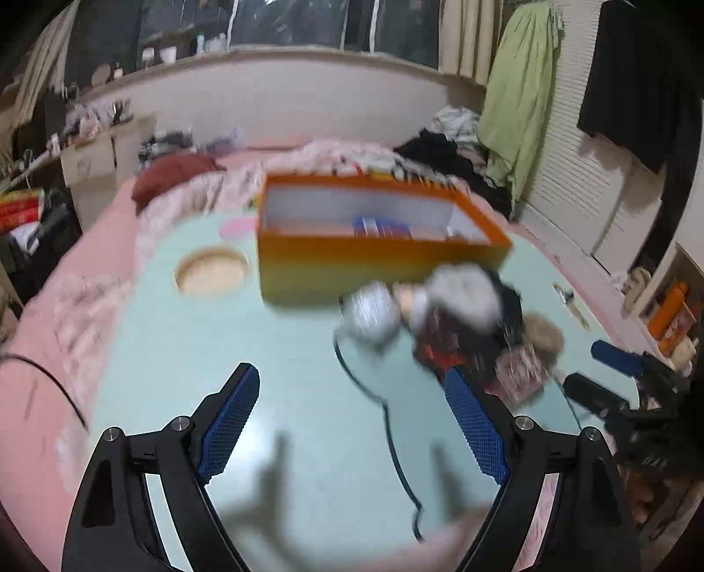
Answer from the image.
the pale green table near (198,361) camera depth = 16.5 cm
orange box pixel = (383,260)
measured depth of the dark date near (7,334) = not in this picture
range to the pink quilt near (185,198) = 52.0 cm
